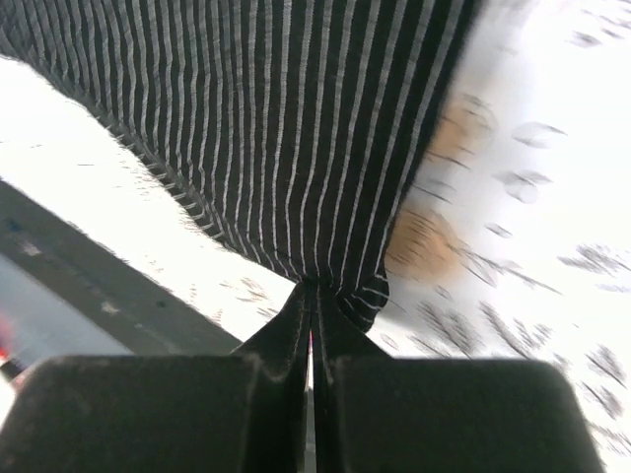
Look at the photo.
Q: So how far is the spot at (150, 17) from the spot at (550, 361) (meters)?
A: My estimate is 0.166 meters.
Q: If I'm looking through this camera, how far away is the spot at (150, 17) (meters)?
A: About 0.121 meters from the camera.
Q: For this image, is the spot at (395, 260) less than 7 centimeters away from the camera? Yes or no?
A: No.
